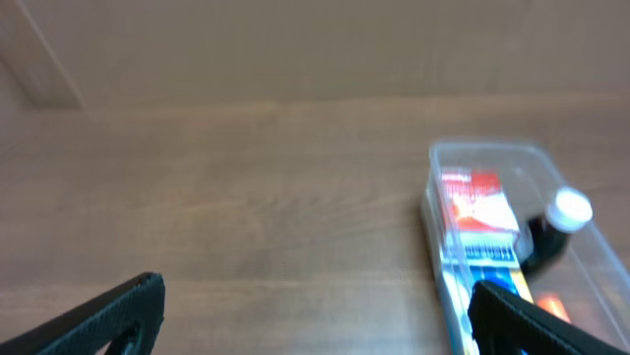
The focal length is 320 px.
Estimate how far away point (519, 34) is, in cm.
56.4
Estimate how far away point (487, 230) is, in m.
0.323
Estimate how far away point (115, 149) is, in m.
0.540
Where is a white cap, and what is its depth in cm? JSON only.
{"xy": [569, 211], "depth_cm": 29.1}
